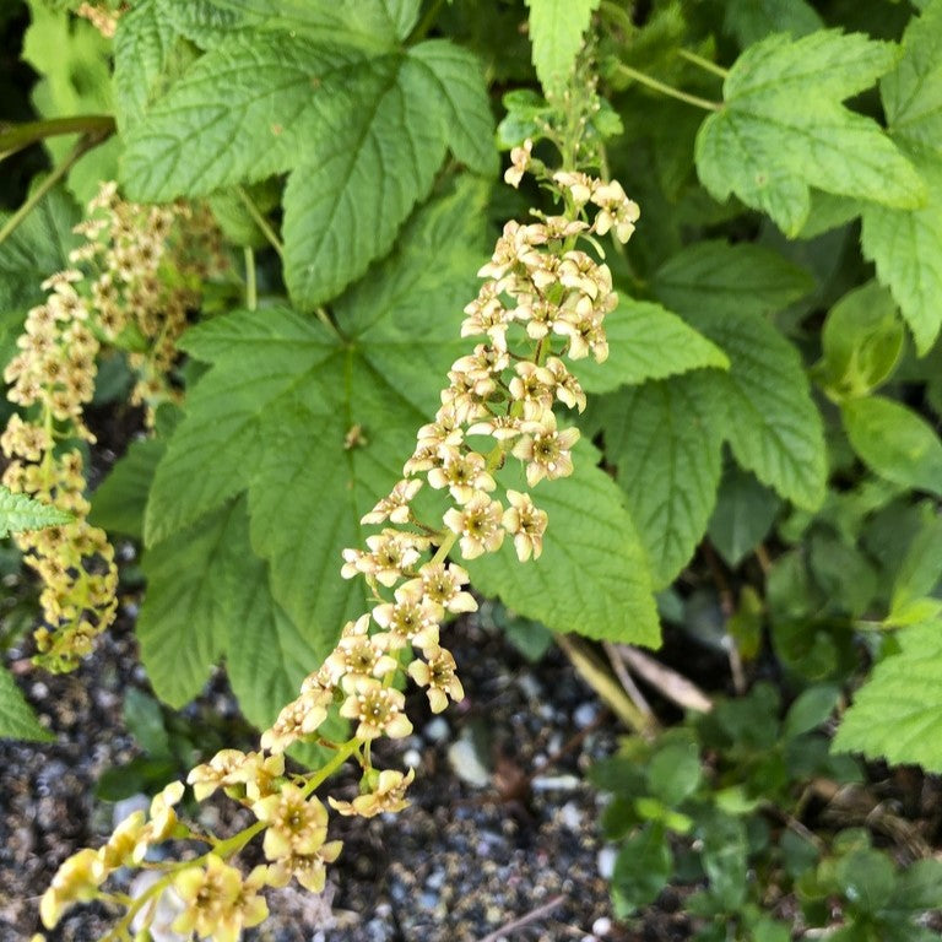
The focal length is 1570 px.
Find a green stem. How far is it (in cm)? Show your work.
Pixel: (669, 88)
Edges: (616, 66), (720, 109)
Size in the image = √((720 - 616)² + (109 - 66)²) = 113 px
Actual size ≈ 2.2 cm
Depth = focal length × actual size / size in the image = 1570 × 2.2 / 113 = 30.6 cm
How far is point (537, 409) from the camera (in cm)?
22.6
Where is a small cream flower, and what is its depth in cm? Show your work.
Pixel: (379, 796)
Edges: (340, 812), (415, 777)
Size in the image = √((415 - 340)² + (812 - 777)²) = 83 px
Actual size ≈ 1.2 cm
Depth = focal length × actual size / size in the image = 1570 × 1.2 / 83 = 22.7 cm
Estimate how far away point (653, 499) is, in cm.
32.6
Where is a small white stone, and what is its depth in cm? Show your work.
Pixel: (157, 909)
Edges: (141, 873), (172, 941)
Size in the image = √((172 - 141)² + (941 - 873)²) = 75 px
Actual size ≈ 1.7 cm
Depth = focal length × actual size / size in the image = 1570 × 1.7 / 75 = 35.6 cm
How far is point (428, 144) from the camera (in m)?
0.30
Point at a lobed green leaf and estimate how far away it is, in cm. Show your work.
Pixel: (804, 129)
Edges: (698, 134), (880, 129)
Size in the image = √((880 - 698)² + (134 - 129)²) = 182 px
Actual size ≈ 3.4 cm
Depth = focal length × actual size / size in the image = 1570 × 3.4 / 182 = 29.3 cm
